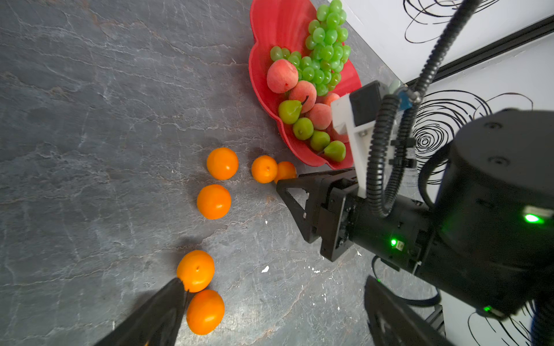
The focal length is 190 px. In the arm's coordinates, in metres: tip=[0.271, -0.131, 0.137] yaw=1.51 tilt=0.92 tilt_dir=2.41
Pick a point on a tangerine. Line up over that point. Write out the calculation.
Tangerine: at (195, 271)
Spot straight below the gripper: (201, 254)
Error right in the picture ≈ -0.006 m
Error up in the picture ≈ -0.011 m
Picture right, in the arm's axes = (cos(yaw), sin(yaw)) = (cos(1.51), sin(1.51)) = (0.061, 0.998)
Picture up, in the arm's axes = (-sin(yaw), cos(yaw)) = (-0.998, 0.061)
Move = error right × picture right + error up × picture up = -0.006 × (0.061, 0.998) + (-0.011) × (-0.998, 0.061) = (0.011, -0.007) m
New position = tip + move = (0.271, -0.131) + (0.011, -0.007) = (0.282, -0.138) m
Distance to move = √(0.011² + (-0.007)²) = 0.013 m
Already lined up (within 0.02 m)? 0.013 < 0.02, so yes
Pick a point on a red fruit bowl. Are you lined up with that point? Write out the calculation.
Red fruit bowl: at (270, 24)
Spot straight below the gripper: (201, 254)
Error right in the picture ≈ 0.075 m
Error up in the picture ≈ 0.283 m
Picture right, in the arm's axes = (cos(yaw), sin(yaw)) = (cos(1.51), sin(1.51)) = (0.061, 0.998)
Picture up, in the arm's axes = (-sin(yaw), cos(yaw)) = (-0.998, 0.061)
Move = error right × picture right + error up × picture up = 0.075 × (0.061, 0.998) + 0.283 × (-0.998, 0.061) = (-0.278, 0.092) m
New position = tip + move = (0.271, -0.131) + (-0.278, 0.092) = (-0.007, -0.039) m
Distance to move = √((-0.278)² + 0.092²) = 0.293 m
Lined up (within 0.02 m)? 0.293 ≥ 0.02, so no
